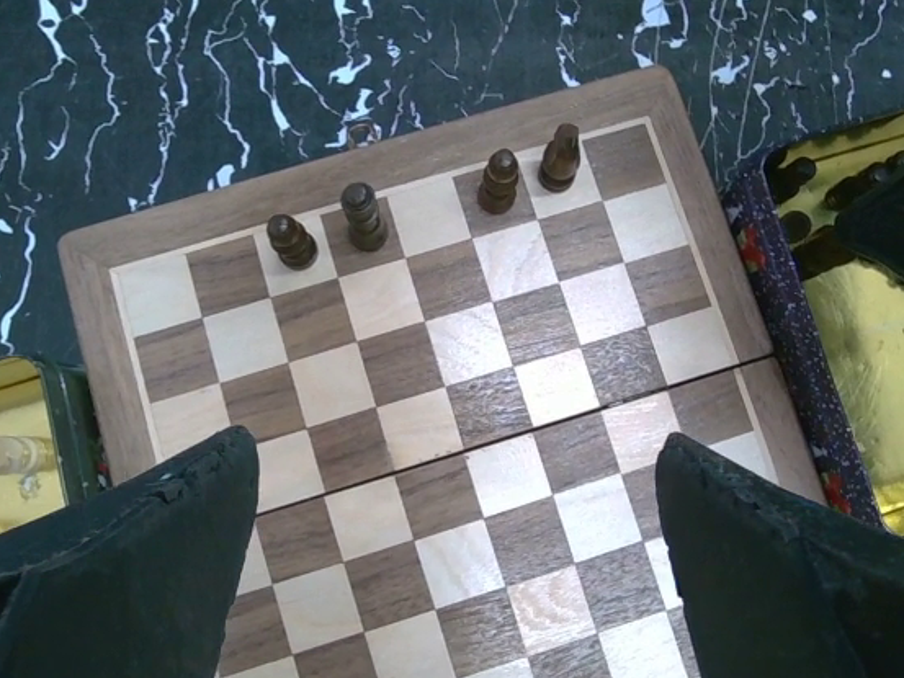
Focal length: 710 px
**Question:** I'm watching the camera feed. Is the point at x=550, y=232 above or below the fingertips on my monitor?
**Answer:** Above

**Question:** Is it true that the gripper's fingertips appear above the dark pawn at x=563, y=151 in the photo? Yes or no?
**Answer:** No

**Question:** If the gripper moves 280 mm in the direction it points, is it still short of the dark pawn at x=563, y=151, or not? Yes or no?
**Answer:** No

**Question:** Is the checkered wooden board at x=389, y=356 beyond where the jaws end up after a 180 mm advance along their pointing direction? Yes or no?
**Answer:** No

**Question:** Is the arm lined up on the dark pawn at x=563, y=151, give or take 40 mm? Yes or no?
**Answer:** No

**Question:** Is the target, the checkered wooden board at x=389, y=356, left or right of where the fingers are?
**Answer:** Left

